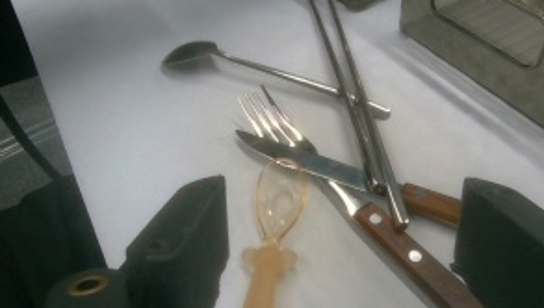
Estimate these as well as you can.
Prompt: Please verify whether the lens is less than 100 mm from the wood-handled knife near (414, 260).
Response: no

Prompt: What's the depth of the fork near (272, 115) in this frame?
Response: 26.9 cm

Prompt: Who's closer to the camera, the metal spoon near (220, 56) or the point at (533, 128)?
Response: the point at (533, 128)

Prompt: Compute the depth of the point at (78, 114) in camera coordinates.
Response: 30.1 cm

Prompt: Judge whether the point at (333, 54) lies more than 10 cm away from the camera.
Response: yes

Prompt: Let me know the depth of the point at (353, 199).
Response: 21.2 cm

